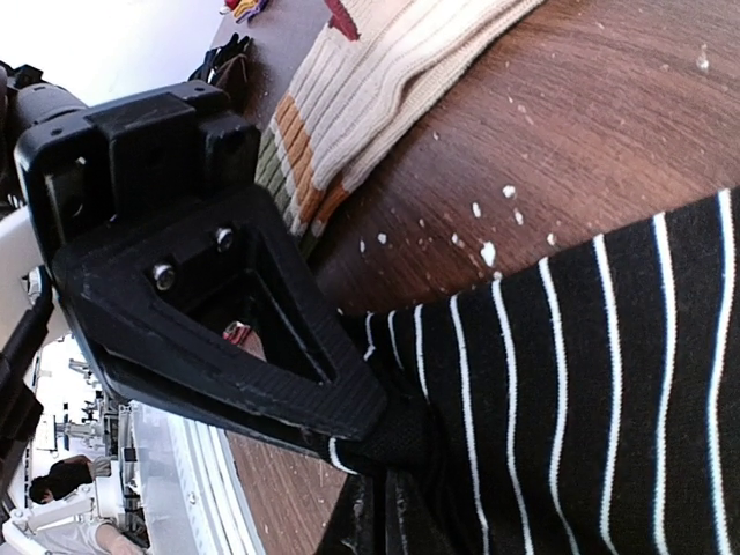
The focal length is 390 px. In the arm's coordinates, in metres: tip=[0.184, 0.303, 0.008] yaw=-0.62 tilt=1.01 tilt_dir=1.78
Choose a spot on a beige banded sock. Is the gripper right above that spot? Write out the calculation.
Beige banded sock: pixel (350, 103)
Where the gripper would land: (408, 477)
Offset right in the picture: about -0.015 m
Offset up in the picture: about 0.119 m
Picture right, in the arm's axes = (cos(yaw), sin(yaw)) = (cos(-0.62), sin(-0.62)) = (0.814, -0.581)
Picture up, in the arm's axes = (-sin(yaw), cos(yaw)) = (0.581, 0.814)
Move = offset right * picture right + offset up * picture up = -0.015 * (0.814, -0.581) + 0.119 * (0.581, 0.814) = (0.057, 0.106) m
Goal = tip + move = (0.184, 0.303) + (0.057, 0.106) = (0.241, 0.409) m
Length of the move = sqrt(0.057^2 + 0.106^2) = 0.120 m
Lined up (within 0.02 m)? 0.120 >= 0.02, so no
